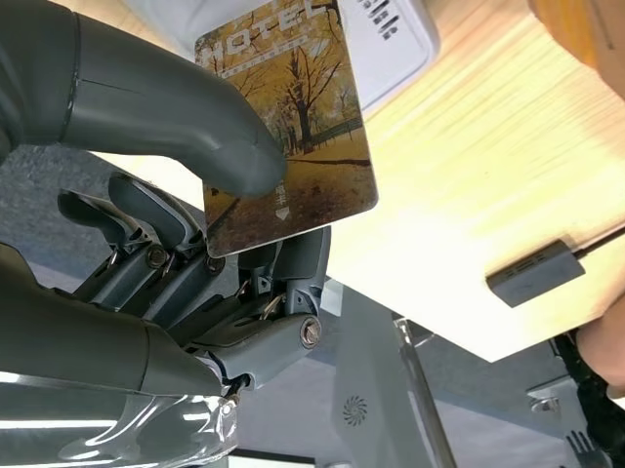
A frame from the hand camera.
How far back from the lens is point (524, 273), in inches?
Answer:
The camera is 14.7 in from point (524, 273).
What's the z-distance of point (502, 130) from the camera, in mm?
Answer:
Maybe 267 mm.
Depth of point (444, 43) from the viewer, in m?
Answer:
I'd estimate 0.218 m.
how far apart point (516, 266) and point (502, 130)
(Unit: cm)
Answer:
About 15.5 cm, straight-line.
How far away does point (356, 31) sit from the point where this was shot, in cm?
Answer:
Estimated at 20.5 cm.
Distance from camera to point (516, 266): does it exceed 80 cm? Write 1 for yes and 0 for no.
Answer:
0
